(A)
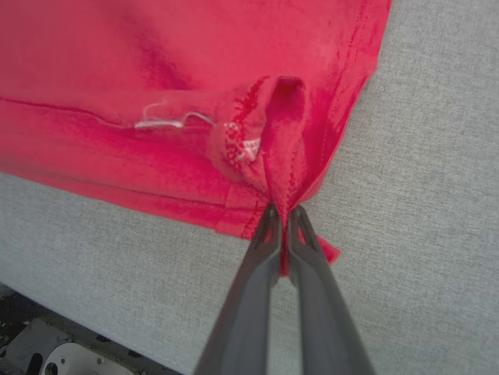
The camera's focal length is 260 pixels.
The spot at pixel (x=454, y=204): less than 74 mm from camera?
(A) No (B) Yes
(A)
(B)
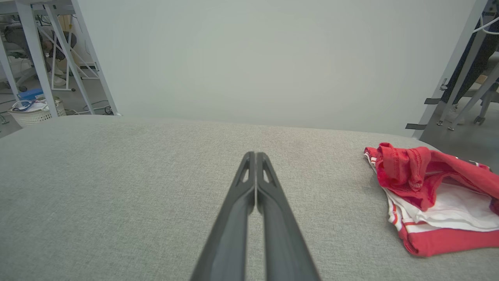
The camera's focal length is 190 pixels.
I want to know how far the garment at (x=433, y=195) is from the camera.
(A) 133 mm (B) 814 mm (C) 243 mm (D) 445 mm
(C)
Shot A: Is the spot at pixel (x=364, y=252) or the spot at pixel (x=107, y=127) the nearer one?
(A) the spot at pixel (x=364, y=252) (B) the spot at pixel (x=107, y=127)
(A)
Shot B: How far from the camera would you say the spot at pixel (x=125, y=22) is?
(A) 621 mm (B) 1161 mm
(A)
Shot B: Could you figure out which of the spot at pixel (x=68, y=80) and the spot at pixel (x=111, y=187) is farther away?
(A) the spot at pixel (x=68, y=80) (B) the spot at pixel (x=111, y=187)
(A)
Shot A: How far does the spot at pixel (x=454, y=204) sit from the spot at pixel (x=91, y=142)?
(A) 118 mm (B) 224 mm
(B)
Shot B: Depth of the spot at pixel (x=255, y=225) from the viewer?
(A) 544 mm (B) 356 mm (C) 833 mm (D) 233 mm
(D)
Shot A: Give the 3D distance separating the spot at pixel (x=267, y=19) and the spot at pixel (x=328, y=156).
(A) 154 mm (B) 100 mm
(B)
